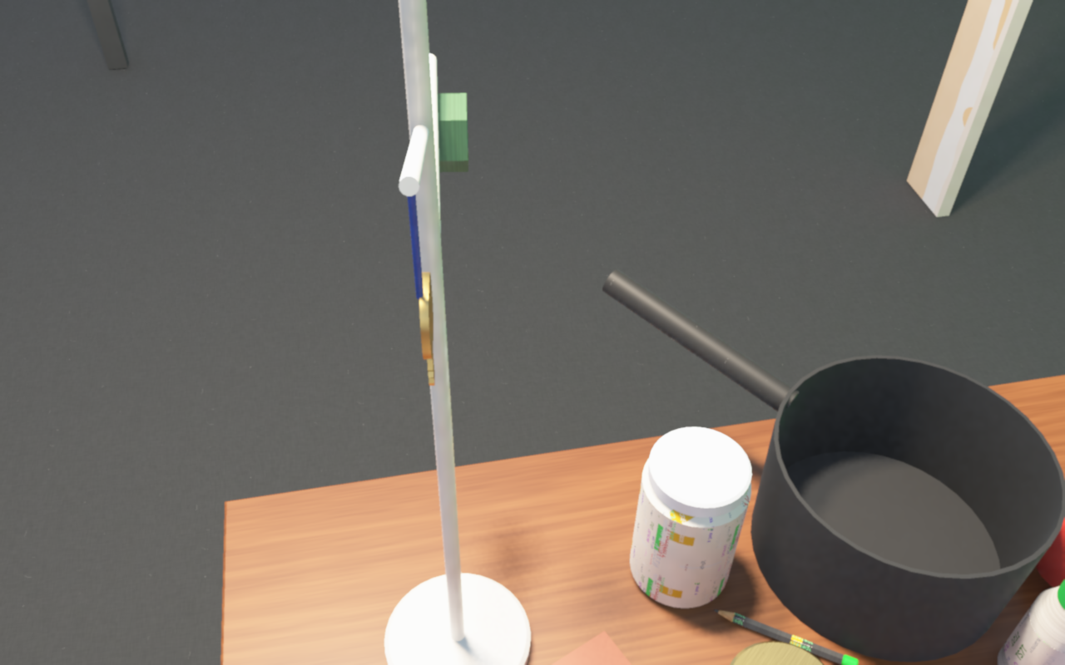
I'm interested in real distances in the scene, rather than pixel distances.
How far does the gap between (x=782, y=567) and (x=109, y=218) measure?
194.1 cm

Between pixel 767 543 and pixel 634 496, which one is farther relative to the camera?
pixel 634 496

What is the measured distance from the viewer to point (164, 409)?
180.8 cm

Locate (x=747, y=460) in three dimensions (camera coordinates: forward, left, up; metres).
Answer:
(0.669, -0.147, -0.088)

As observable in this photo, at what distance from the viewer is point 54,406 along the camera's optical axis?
5.935 feet

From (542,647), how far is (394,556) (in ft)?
0.447

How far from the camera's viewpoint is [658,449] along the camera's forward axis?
0.674 meters

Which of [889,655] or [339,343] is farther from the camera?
[339,343]

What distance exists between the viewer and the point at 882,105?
8.637ft

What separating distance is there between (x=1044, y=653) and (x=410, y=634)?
1.413 feet

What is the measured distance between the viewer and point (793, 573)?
2.305 feet

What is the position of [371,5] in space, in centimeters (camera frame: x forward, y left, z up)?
(301.3, 49.7, 101.1)

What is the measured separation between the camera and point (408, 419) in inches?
70.87

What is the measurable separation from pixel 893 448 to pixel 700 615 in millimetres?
234

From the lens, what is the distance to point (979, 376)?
190.5 centimetres

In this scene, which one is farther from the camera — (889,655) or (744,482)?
(889,655)

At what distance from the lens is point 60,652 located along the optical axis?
1.457m
